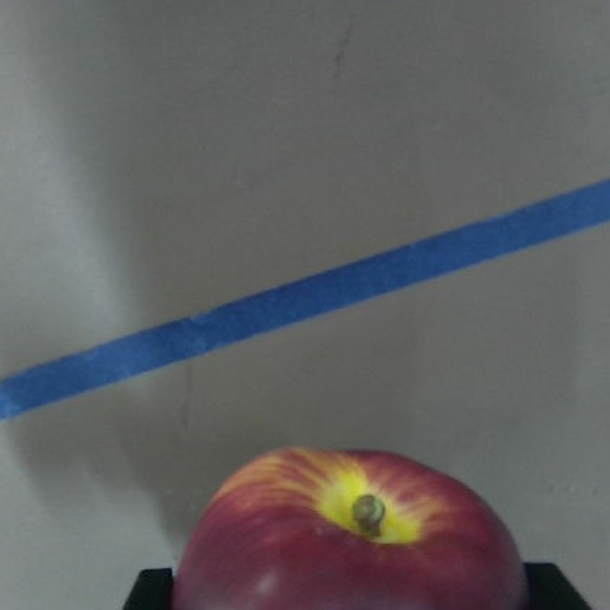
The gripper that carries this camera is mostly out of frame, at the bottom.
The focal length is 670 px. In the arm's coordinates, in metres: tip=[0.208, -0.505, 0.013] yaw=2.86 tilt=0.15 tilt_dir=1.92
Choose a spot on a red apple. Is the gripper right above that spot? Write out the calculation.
Red apple: at (338, 571)
Going straight down, the gripper lands at: (333, 548)
Error right in the picture ≈ -0.007 m
Error up in the picture ≈ 0.028 m, ignoring height (the point only appears below the landing spot because of the viewpoint)
Picture right, in the arm's axes = (cos(yaw), sin(yaw)) = (cos(2.86), sin(2.86)) = (-0.961, 0.278)
Picture up, in the arm's axes = (-sin(yaw), cos(yaw)) = (-0.278, -0.961)
Move = error right × picture right + error up × picture up = -0.007 × (-0.961, 0.278) + 0.028 × (-0.278, -0.961) = (-0.001, -0.029) m
Goal = tip + move = (0.208, -0.505) + (-0.001, -0.029) = (0.207, -0.534) m
Length of the move = √((-0.001)² + (-0.029)²) = 0.029 m
Lined up (within 0.02 m)? 0.029 ≥ 0.02, so no
